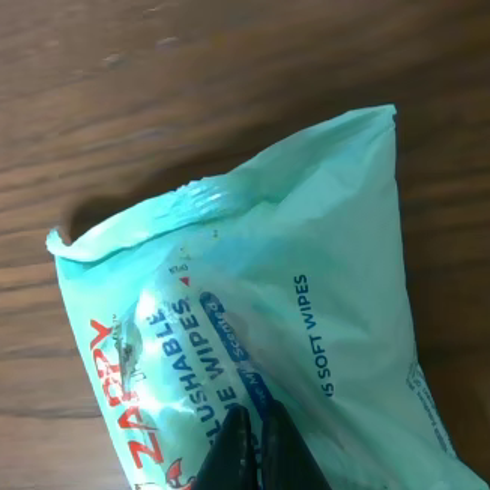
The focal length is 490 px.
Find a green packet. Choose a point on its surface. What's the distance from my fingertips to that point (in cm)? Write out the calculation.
Where the fingertips would meet: pixel (245, 447), depth ≈ 9.5 cm
Green packet: pixel (232, 284), depth ≈ 9.5 cm
Forward = object depth − fingertip depth = 9.5 − 9.5 = 0.0 cm
Right of the fingertips ≈ -0.3 cm
Down from the fingertips ≈ -3.2 cm
Total distance = √(forward² + right² + down²) = √(0.0² + (-0.3)² + (-3.2)²) = 3.2 cm
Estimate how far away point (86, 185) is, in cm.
12.1
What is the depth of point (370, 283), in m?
0.098
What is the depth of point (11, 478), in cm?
13.2
